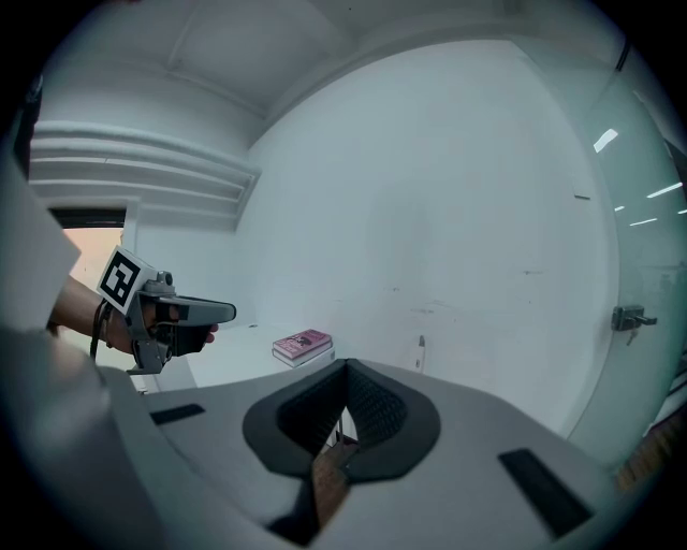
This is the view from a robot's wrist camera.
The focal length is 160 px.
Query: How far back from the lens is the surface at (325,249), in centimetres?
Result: ~81.7 cm
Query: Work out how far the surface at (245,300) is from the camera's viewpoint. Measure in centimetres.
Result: ~138.3 cm
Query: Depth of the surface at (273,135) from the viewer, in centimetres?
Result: ~110.9 cm
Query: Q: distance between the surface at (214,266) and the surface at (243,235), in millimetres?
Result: ~438 mm
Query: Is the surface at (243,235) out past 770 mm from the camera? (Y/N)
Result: Y
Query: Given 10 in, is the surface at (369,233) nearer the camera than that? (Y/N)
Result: N
